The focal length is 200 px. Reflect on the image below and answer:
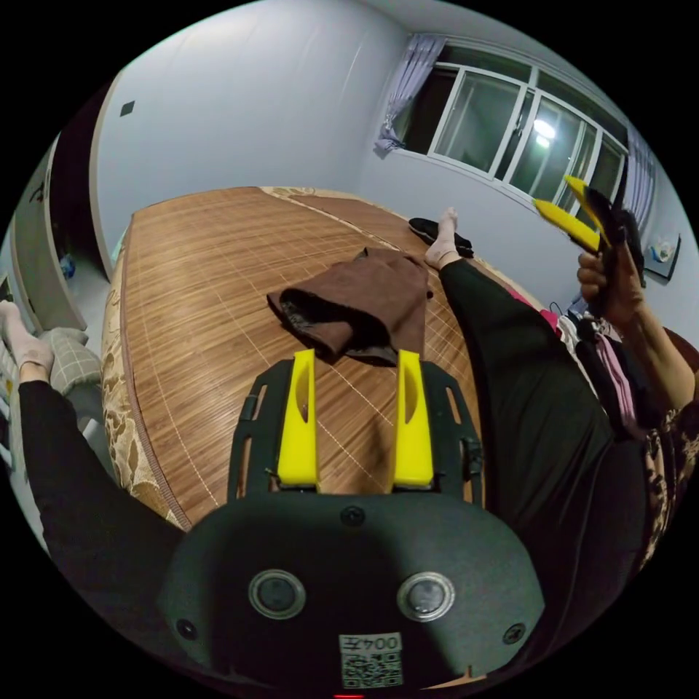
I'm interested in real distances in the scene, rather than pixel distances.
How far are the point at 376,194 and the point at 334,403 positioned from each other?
277.4cm

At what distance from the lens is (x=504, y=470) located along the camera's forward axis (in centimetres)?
21.5

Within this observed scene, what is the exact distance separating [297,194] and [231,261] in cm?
106.1

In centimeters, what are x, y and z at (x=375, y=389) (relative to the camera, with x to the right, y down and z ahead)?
(3.3, 4.5, 28.5)

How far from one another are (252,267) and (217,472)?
0.405m

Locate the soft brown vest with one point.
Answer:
(360, 302)

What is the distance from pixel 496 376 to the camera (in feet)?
1.047

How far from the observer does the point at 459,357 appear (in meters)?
0.393

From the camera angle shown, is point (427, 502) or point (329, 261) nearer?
point (427, 502)

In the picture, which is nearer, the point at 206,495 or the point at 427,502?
the point at 427,502

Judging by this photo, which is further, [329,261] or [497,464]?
[329,261]

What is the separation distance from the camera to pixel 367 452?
0.730ft

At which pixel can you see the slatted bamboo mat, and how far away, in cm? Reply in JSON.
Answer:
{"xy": [218, 277], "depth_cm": 35.2}

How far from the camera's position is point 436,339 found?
0.407 meters

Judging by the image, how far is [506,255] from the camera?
1.513m

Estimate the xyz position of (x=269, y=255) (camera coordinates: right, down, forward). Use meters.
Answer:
(-0.206, -0.253, 0.452)

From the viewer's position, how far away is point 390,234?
83.3cm

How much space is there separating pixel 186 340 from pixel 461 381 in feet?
1.530

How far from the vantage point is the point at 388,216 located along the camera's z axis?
3.779 feet
